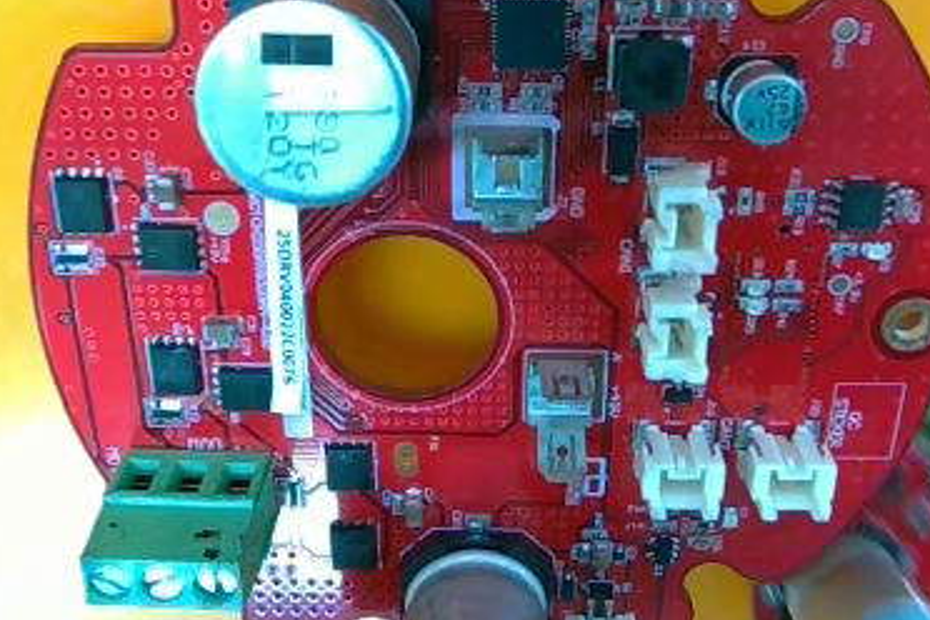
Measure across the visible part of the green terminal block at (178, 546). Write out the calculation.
Actual size ≈ 1.6 cm
Endpoints: (175, 608), (184, 454)
Size in pixels = √((184 − 175)² + (608 − 454)²) = 154 px
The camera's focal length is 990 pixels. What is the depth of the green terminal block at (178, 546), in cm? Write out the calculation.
Depth = focal length × actual size / size in pixels = 990 × 1.6 / 154 = 10.3 cm
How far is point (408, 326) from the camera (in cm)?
11.8
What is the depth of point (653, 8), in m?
0.092
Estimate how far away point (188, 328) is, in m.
0.103
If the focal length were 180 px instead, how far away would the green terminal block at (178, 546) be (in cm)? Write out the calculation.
Depth = focal length × actual size / size in pixels = 180 × 1.6 / 154 = 1.9 cm
